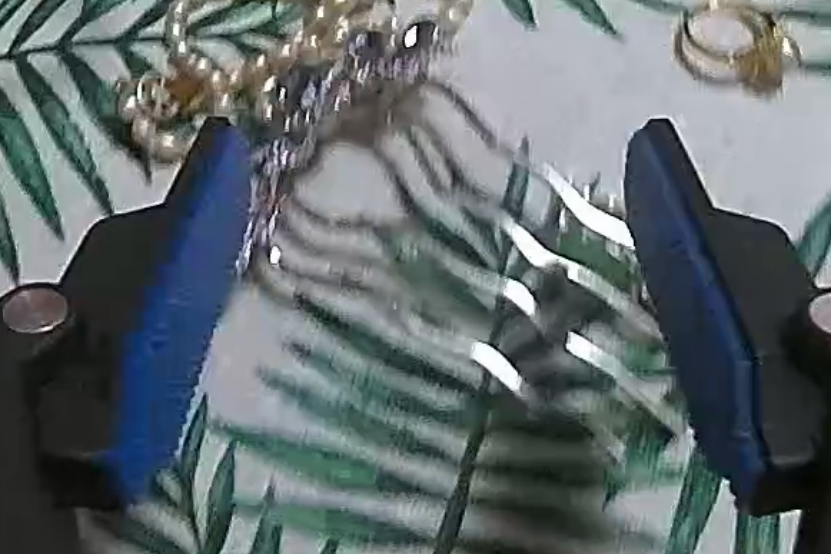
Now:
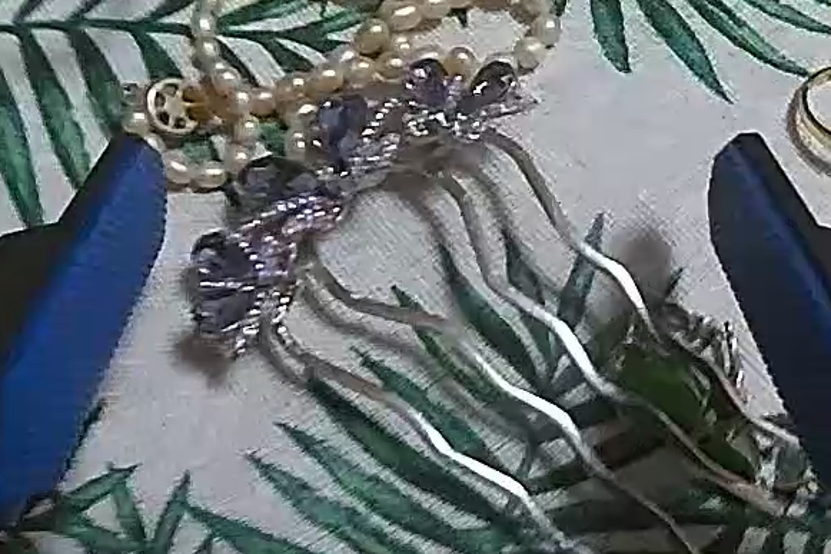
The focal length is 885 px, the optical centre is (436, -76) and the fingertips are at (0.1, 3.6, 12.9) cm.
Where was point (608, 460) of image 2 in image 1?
[563, 331]
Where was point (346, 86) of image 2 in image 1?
[300, 63]
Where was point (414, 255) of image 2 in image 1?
[374, 188]
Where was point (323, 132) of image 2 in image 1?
[285, 100]
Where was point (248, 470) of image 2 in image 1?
[256, 385]
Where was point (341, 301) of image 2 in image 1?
[318, 229]
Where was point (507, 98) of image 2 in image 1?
[433, 48]
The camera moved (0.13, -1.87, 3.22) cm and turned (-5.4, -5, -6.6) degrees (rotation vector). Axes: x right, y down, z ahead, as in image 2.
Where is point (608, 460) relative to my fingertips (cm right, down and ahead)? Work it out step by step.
Match in image 1: (563, 331)
Lens distortion: too large to triangulate
Depth by eye: about 11.0 cm
Right of the camera: about 2.5 cm
Down from the camera: about 7.8 cm
Offset = (right, down, depth) - fingertips = (2.5, 7.8, 11.0) - (0.1, 3.6, 12.9) = (2.4, 4.2, -1.9) cm
Is that point where the fingertips would close? no
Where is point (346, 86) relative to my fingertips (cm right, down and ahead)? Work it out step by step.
Match in image 1: (300, 63)
Lens distortion: small
With the camera's turn undone = (300, 63) rotated by (5.4, 5, 6.6) degrees = (369, -34)
Shift in y = -34 - 86 = -120 px
Pixels from centre = -34 - (-76) = 42 px
Depth = (focal length * move down - pixels from centre * move ahead) / shift = (885 * (-1.87) - 42 * 3.22) / (-120) = (-1654.95 - 135.24) / (-120) = -1790.19 / (-120) = 14.9 cm
Right of the camera = (x - centre x) * depth / focal length = (346 - 436) * 14.9 / 885 = -1.5 cm
Down from the camera = (y - centre y) * depth / focal length = (86 - (-76)) * 14.9 / 885 = 2.7 cm
Offset = (right, down, depth) - fingertips = (-1.5, 2.7, 14.9) - (0.1, 3.6, 12.9) = (-1.6, -0.9, 2.0) cm
Is that point where the fingertips would close? no
